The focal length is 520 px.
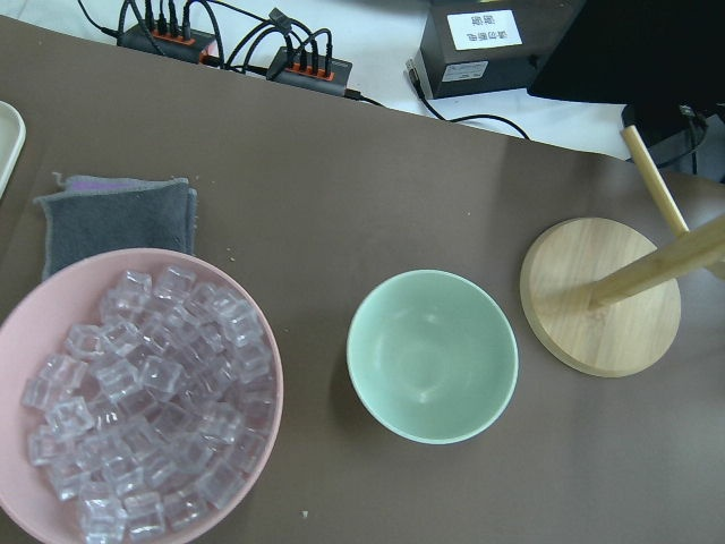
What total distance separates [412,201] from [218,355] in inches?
9.22

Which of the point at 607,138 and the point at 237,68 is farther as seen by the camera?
the point at 607,138

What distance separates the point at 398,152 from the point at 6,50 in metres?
0.402

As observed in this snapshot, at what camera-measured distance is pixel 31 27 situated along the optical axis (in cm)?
52.6

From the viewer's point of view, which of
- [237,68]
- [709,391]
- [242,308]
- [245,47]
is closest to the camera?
[242,308]

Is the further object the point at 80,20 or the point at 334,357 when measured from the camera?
the point at 80,20

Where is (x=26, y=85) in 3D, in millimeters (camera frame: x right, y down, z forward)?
(-329, -180, 508)

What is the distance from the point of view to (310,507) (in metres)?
0.422

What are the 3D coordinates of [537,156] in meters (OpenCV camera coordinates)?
(0.175, -0.115, 0.529)

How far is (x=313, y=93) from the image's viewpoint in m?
0.530

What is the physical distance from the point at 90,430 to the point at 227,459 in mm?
107

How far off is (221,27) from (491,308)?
0.499m

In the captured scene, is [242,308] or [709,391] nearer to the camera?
[242,308]

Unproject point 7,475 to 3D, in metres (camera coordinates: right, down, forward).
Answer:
(-0.227, 0.131, 0.332)

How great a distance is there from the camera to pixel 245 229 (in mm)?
485

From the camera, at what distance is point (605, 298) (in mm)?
460

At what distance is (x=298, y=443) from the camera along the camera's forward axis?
0.435 metres

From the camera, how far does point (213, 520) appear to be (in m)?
0.334

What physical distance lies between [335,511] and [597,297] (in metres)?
0.291

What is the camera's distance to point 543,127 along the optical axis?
0.659 m

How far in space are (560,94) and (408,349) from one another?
0.296 meters

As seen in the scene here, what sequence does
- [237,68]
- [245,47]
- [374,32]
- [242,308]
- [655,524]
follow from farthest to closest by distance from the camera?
1. [374,32]
2. [245,47]
3. [237,68]
4. [655,524]
5. [242,308]

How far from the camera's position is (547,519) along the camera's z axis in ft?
1.422
